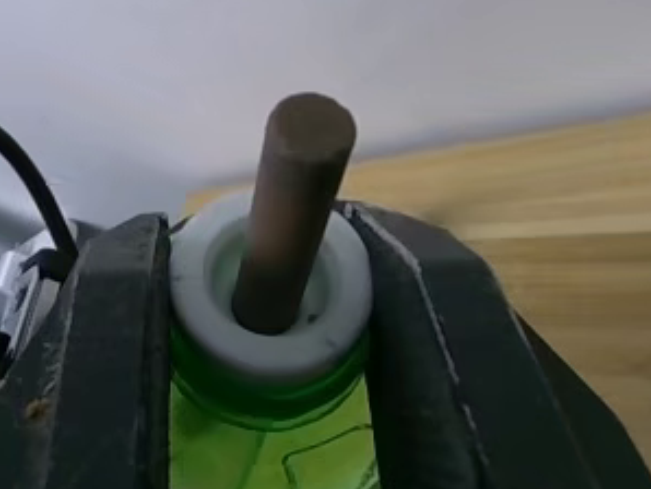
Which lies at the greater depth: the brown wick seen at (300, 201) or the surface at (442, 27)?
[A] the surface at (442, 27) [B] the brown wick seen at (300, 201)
[A]
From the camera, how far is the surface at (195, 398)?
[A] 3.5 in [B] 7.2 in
[A]
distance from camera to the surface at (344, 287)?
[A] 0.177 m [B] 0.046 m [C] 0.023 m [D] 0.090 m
[D]
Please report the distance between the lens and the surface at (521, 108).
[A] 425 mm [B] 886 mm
[A]
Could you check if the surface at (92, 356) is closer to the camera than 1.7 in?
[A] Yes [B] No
[B]
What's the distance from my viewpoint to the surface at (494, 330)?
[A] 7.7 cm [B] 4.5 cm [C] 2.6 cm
[A]
